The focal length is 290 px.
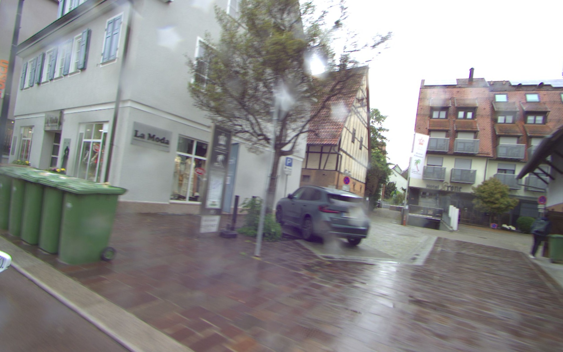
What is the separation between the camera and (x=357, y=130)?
23.7m

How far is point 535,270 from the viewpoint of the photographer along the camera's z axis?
30.4 feet

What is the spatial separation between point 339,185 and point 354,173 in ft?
13.4

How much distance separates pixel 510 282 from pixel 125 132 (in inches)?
416

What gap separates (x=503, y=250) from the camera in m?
13.7

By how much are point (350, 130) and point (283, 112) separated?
16891 millimetres

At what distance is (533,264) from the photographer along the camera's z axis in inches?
409

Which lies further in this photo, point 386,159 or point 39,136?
point 386,159

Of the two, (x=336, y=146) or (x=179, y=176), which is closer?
(x=179, y=176)

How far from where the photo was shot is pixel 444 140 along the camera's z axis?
28762mm

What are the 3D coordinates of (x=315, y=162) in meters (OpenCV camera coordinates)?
(2.33, -1.50, 20.93)

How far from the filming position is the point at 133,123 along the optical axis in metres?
8.22

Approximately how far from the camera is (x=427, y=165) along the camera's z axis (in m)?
30.5

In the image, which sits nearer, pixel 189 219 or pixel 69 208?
pixel 69 208

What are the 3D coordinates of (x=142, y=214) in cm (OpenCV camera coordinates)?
(-418, 88, 863)

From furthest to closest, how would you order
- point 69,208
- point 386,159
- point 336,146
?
point 386,159 → point 336,146 → point 69,208

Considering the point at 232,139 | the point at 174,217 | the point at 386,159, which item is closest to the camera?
the point at 232,139

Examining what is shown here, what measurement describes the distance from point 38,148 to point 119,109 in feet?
23.2

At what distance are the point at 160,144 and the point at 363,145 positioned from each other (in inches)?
811

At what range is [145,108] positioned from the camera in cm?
843

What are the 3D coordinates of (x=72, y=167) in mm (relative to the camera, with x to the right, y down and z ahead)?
(-7366, -557, 10132)

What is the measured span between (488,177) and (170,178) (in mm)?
31476

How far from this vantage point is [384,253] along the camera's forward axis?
8834 millimetres
